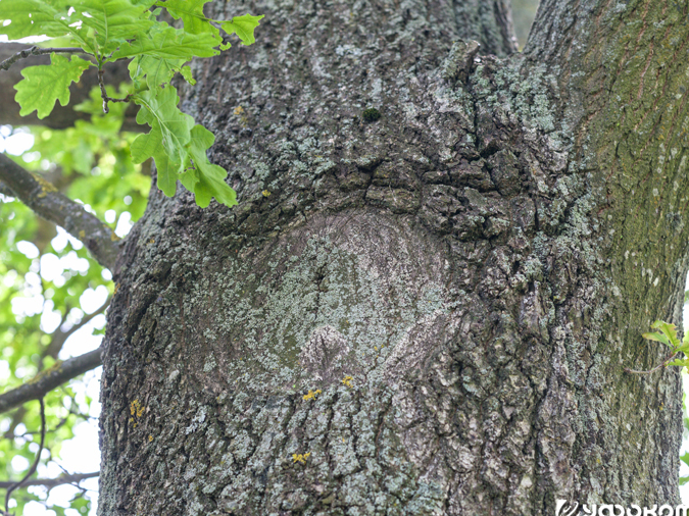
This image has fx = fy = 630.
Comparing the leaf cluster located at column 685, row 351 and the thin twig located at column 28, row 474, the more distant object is the thin twig.
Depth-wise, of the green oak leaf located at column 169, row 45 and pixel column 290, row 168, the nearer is the green oak leaf located at column 169, row 45.
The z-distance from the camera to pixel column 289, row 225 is 51 cm.
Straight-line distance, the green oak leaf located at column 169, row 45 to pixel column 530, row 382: 35 cm.
